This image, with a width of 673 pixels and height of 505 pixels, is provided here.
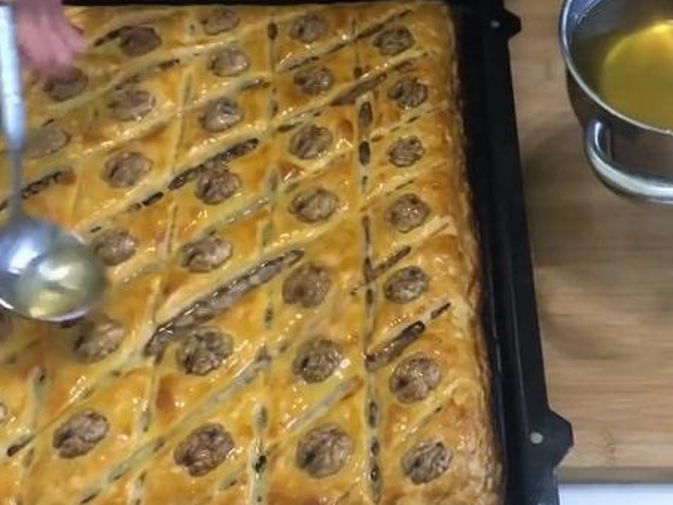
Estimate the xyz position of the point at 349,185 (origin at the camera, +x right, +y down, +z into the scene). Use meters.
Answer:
(0.01, -0.06, 0.90)

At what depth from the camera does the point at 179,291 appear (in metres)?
0.85

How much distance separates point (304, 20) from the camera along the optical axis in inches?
39.8

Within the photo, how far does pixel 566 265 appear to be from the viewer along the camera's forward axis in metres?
0.92

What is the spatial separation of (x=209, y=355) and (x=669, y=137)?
397 mm

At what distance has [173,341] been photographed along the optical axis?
833 millimetres

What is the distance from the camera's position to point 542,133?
102 cm

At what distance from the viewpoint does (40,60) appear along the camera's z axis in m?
0.90

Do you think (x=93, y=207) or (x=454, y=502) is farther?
(x=93, y=207)

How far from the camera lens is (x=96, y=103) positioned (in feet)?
3.18

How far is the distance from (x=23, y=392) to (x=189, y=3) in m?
0.45

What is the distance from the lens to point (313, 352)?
811mm

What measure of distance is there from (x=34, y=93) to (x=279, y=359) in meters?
0.37

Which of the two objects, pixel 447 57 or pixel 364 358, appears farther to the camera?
pixel 447 57

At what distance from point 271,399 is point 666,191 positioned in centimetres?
37

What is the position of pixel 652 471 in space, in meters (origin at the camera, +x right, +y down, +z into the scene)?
(0.26, 0.18, 0.81)

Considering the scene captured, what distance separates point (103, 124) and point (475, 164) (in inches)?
13.5

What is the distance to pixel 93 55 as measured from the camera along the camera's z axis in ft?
3.28

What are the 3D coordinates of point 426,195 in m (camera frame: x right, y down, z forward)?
(0.08, -0.05, 0.88)

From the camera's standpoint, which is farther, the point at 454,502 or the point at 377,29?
the point at 377,29

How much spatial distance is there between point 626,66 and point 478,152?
6.1 inches
